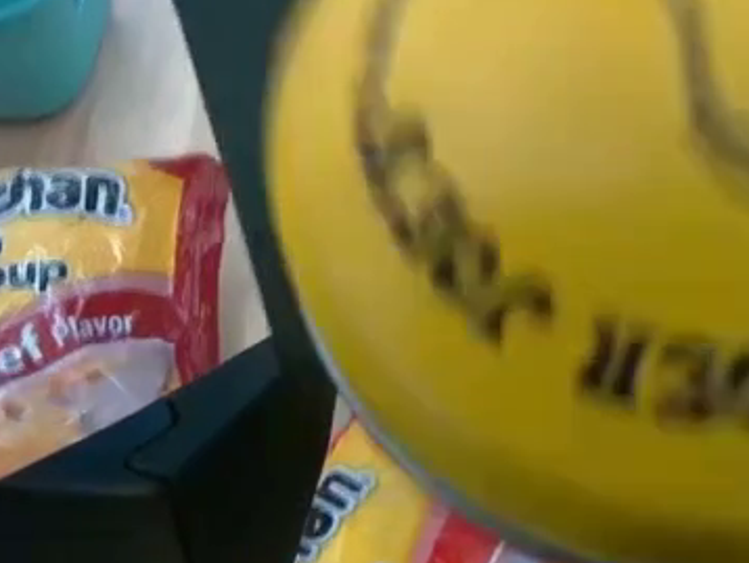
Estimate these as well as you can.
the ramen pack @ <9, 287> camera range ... 17.4 centimeters
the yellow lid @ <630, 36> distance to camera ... 4.0 centimeters
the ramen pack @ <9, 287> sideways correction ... 13.0 centimeters to the left
